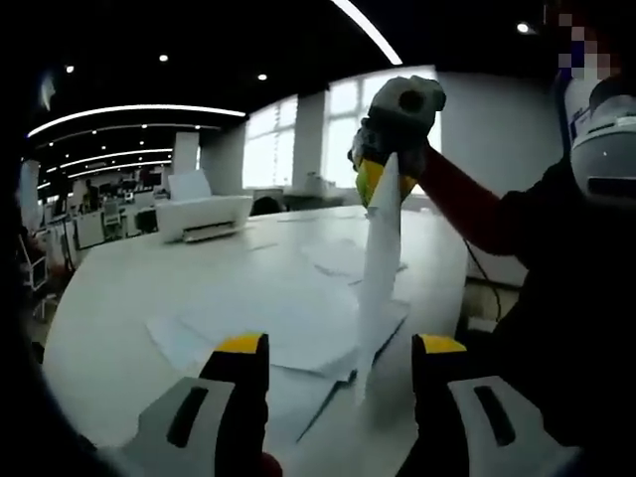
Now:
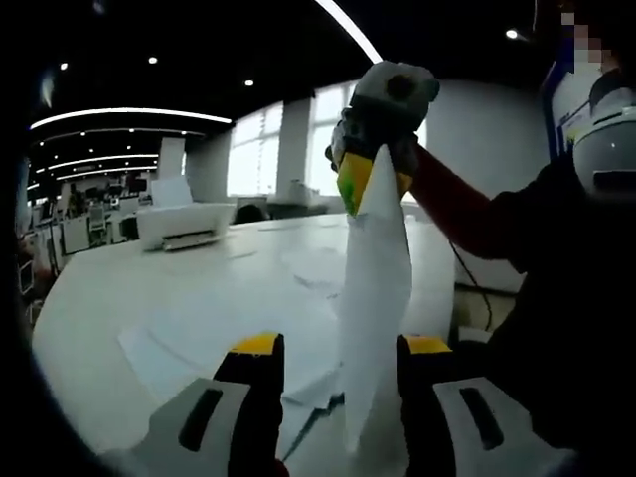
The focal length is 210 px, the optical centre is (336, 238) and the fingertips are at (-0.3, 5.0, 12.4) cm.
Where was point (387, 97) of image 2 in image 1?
[400, 110]
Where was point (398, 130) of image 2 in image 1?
[410, 139]
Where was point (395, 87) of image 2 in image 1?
[406, 101]
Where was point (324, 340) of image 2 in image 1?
[345, 323]
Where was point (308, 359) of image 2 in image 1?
[330, 339]
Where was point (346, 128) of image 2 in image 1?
[364, 137]
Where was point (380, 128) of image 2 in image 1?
[393, 138]
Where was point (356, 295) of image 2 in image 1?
[373, 284]
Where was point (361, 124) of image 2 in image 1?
[377, 134]
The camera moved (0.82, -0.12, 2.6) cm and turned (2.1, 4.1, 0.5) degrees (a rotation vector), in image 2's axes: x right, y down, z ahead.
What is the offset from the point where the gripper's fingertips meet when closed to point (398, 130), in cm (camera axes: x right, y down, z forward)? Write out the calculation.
In image 1: (410, 139)
Lens distortion: too large to triangulate
Estimated depth ≈ 19.1 cm
Right of the camera ≈ 6.6 cm
Down from the camera ≈ -11.2 cm
From the fingertips = (right, down, depth) − fingertips = (6.6, -11.2, 19.1) − (-0.3, 5.0, 12.4) = (6.9, -16.2, 6.7) cm
Between the fingers? no
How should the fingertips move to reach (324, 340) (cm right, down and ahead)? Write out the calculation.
In image 1: (345, 323)
Lens distortion: small
Corrected for the turn = (345, 323) rotated by (-2.1, -4.1, -0.5) degrees = (331, 332)
Parallax in y = 332 − 340 = -8 px, too small to triangulate
Estimated depth ≈ 25.0 cm
Right of the camera ≈ -1.5 cm
Down from the camera ≈ 13.2 cm
From the fingertips = (right, down, depth) − fingertips = (-1.5, 13.2, 25.0) − (-0.3, 5.0, 12.4) = (-1.2, 8.2, 12.6) cm
Between the fingers? no
